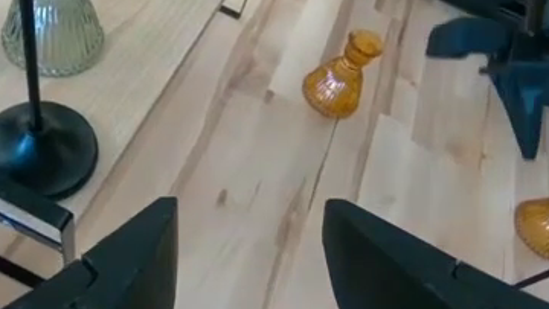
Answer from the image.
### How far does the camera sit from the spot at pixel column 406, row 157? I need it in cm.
58.7 centimeters

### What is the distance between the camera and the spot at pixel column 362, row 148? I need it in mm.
573 millimeters

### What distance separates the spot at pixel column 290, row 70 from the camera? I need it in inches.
23.7 inches

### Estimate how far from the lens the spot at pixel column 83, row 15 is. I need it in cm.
31.1 centimeters

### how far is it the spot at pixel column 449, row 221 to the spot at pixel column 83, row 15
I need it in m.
0.429 meters

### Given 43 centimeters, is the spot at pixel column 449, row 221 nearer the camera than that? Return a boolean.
false

